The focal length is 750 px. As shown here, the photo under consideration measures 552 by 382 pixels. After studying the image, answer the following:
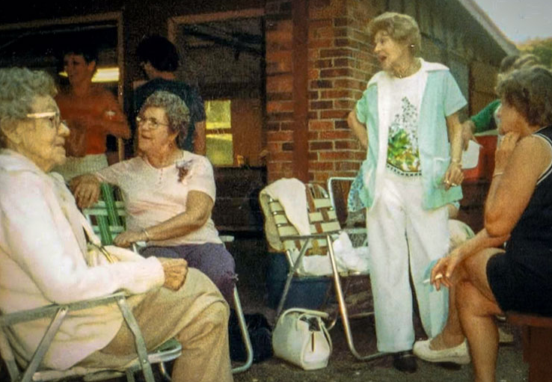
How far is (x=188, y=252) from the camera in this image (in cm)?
391

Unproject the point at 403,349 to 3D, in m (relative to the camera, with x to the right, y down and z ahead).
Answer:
(0.71, 0.88, 4.18)

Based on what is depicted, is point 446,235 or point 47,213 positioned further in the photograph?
point 446,235

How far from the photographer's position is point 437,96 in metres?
4.14

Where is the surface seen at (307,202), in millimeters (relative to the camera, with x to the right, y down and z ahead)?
(198, 76, 4817)

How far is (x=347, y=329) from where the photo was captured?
4223 millimetres

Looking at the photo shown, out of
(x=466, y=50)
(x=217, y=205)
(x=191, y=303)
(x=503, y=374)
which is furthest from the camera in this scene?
(x=466, y=50)

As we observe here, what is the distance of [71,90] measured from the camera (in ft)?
17.1

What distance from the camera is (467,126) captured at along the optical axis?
14.0ft

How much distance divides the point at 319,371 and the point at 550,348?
171 cm

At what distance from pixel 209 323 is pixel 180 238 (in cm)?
116

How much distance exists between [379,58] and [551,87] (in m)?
1.47

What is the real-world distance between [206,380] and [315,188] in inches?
92.1

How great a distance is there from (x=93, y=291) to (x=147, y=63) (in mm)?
2806

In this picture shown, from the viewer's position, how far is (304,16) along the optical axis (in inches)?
237

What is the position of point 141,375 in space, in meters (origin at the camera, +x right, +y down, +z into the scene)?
(-0.72, 0.99, 4.03)

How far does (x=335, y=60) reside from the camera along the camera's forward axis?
5.92 metres

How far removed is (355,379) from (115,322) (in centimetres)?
175

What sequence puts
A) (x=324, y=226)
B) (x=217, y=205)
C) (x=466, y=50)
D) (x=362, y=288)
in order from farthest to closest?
(x=466, y=50)
(x=217, y=205)
(x=362, y=288)
(x=324, y=226)

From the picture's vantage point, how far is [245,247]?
24.2ft

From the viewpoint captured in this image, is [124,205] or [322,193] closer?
[124,205]

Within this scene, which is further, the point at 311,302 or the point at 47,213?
the point at 311,302

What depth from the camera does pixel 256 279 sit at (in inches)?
274
